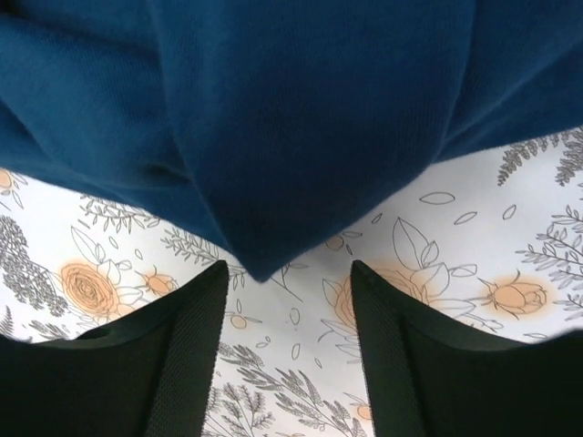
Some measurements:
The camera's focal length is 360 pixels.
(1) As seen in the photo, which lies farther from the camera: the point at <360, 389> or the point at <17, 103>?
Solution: the point at <360, 389>
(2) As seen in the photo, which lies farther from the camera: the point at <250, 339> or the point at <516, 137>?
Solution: the point at <250, 339>
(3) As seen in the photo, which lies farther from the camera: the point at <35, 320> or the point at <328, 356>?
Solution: the point at <35, 320>
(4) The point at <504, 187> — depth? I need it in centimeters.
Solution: approx. 12.9 cm
